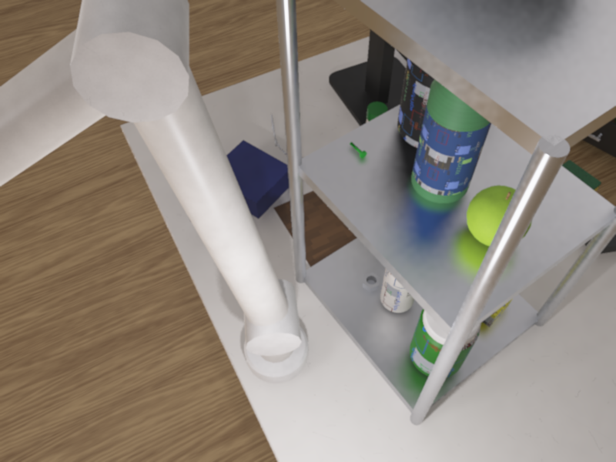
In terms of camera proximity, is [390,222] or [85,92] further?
[390,222]

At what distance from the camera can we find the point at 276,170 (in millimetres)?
1004

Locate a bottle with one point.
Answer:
(447, 146)

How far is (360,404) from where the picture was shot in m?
0.811

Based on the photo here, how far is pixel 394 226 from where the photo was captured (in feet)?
2.076

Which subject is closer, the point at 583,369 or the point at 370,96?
the point at 583,369

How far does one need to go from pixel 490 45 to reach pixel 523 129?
3.00 inches

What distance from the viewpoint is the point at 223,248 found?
54.9cm

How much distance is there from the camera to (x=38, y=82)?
0.374m

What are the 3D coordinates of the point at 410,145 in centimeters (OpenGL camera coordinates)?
(12.9, 10.8, -70.3)

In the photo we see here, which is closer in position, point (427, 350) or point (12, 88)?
point (12, 88)

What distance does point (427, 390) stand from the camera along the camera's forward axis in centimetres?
67.7

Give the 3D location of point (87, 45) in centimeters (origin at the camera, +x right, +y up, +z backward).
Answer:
(-13.2, 11.1, -33.2)

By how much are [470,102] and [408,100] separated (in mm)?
291

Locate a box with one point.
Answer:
(258, 176)

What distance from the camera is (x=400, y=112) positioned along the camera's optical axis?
68.7 centimetres

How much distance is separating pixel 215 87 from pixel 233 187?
1.934 metres

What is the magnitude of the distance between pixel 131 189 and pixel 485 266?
177.8cm

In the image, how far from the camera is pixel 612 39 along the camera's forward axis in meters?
0.384
